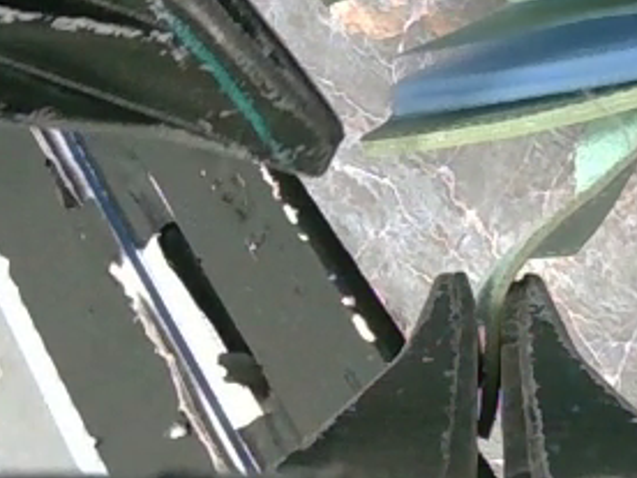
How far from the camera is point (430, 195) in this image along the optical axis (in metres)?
0.265

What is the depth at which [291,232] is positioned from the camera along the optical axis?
11.71 inches

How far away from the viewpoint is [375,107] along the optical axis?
0.276 meters

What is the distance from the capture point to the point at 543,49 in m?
0.169

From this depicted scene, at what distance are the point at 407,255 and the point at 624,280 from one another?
6.4 cm

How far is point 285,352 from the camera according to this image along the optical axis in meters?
0.300

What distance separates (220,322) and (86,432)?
6.9 cm

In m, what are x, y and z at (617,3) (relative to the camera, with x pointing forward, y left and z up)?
(0.163, -0.051, 0.040)

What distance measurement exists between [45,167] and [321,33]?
125mm

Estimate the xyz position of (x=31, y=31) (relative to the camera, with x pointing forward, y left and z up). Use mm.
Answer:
(166, 44, 33)

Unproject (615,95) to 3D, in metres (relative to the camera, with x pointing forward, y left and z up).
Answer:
(0.156, -0.048, 0.023)

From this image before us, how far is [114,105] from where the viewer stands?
6.88 inches

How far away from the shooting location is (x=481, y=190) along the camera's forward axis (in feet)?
0.833

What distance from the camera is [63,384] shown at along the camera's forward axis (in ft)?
1.182

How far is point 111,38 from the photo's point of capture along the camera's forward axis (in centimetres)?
16.2
